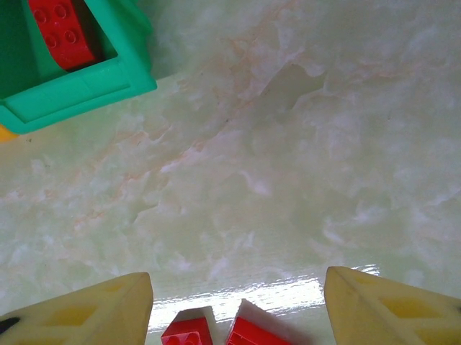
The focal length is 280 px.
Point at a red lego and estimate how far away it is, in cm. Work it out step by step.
Location: (189, 332)
Opposite edges: (165, 330), (208, 330)
Apparent size = 208 - 165 = 43 px
True size ≈ 3.4 cm
Depth = focal length · true size / apparent size = 280 · 3.4 / 43 = 22.1 cm
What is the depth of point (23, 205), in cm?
25.3
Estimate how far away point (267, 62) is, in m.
0.207
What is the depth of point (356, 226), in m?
0.200
